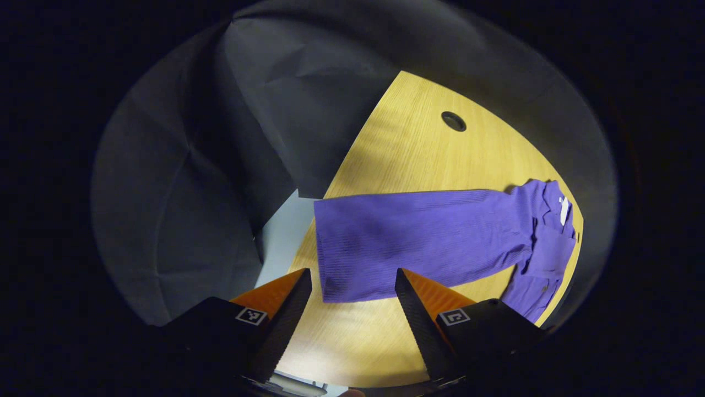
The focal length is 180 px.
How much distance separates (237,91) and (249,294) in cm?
50.8

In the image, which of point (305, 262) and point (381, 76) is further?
point (381, 76)

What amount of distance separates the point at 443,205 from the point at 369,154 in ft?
0.43

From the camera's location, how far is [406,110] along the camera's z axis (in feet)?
0.89

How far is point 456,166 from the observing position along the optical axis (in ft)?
0.81

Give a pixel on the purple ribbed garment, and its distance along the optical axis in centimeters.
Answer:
(423, 247), 20.5 centimeters

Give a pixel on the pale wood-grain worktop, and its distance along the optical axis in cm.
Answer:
(408, 149), 24.3 cm

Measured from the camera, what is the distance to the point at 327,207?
0.20m

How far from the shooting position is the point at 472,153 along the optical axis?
258 mm

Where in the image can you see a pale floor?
(277, 234)

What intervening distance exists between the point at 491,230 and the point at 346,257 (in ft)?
0.77

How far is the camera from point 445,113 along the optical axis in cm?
27.5

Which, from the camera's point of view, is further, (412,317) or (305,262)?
(305,262)

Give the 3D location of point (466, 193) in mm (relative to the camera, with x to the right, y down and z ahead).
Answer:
(174, -17, 226)

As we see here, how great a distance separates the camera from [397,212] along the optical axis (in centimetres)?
21.1

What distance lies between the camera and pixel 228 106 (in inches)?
12.61

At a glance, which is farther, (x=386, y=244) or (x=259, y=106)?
(x=259, y=106)

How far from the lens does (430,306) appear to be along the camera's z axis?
7.9cm

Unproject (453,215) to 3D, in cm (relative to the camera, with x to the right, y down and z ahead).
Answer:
(14.3, 1.8, 21.7)

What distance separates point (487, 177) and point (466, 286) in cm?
21.4
